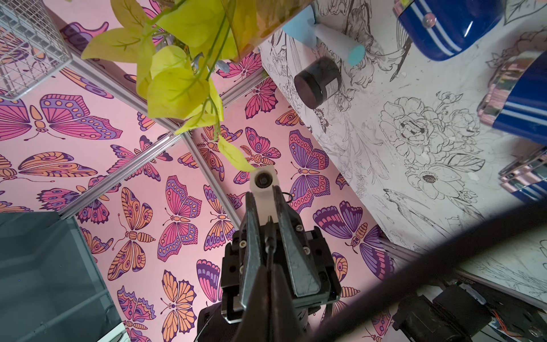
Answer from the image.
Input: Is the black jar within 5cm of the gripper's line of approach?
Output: no
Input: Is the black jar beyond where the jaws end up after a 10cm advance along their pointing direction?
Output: yes
